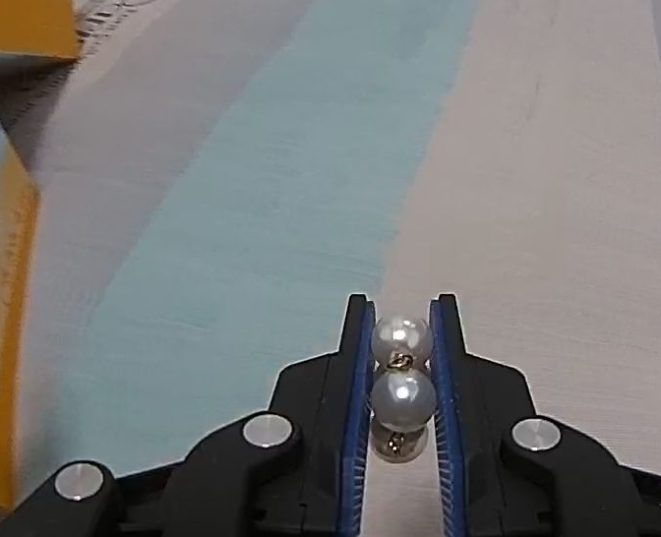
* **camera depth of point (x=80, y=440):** 0.283m.
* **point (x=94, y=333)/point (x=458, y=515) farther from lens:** Point (x=94, y=333).
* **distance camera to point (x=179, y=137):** 0.406m.
